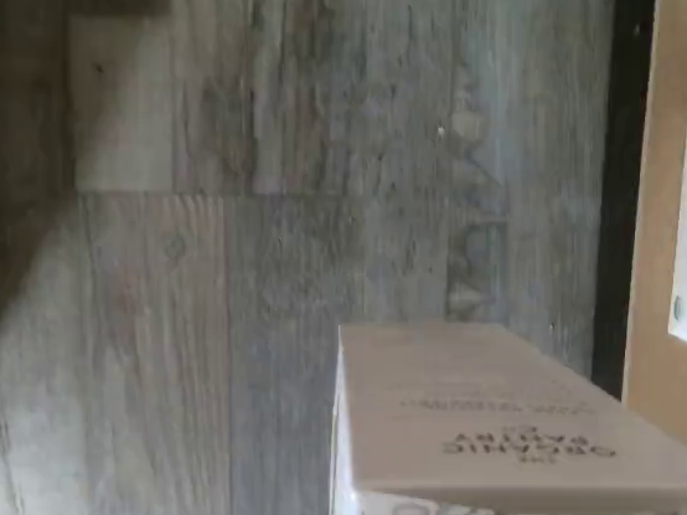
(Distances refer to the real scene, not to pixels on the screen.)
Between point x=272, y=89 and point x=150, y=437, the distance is 24 centimetres.
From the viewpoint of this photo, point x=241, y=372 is 49 centimetres away.
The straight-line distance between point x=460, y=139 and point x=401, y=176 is 4 centimetres.
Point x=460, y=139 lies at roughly 47 centimetres from the camera.
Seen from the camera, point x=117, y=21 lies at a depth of 46 centimetres.
